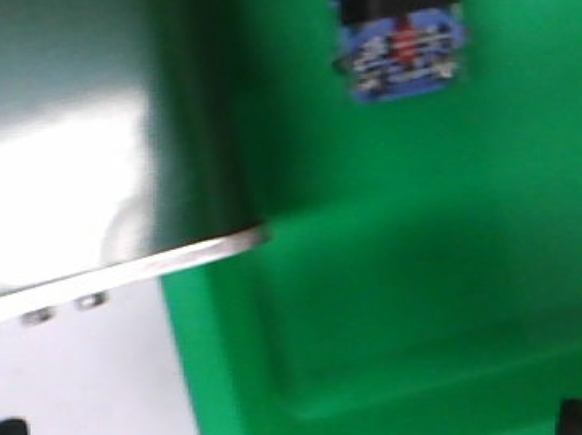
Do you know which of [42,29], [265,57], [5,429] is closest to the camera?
[5,429]

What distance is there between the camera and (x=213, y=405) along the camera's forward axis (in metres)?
0.236

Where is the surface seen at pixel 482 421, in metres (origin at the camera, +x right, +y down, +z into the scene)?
(0.061, 0.065, 0.251)

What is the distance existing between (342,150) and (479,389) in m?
0.092

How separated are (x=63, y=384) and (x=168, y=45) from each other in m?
0.129

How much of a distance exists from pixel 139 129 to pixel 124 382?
0.108 meters

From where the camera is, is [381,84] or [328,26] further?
[328,26]

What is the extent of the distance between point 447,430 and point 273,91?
12.2cm

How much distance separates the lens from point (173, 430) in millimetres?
266

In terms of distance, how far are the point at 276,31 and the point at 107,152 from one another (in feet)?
0.294

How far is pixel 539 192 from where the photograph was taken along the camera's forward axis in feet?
0.875

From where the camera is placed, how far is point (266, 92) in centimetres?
25.7

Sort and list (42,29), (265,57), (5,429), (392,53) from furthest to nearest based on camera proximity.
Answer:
(265,57)
(392,53)
(42,29)
(5,429)

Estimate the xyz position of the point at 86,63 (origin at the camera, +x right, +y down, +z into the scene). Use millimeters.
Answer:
(-47, -35, 186)

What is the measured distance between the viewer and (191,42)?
0.190 meters

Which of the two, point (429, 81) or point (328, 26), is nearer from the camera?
point (429, 81)

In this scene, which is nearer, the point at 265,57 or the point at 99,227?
the point at 99,227

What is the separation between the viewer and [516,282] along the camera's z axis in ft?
0.882

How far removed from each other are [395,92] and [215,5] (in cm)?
6.5

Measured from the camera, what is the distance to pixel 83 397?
0.861 feet

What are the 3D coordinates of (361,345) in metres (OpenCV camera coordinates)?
(0.024, 0.043, 0.267)

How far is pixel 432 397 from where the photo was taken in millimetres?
265

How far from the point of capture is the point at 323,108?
0.850ft
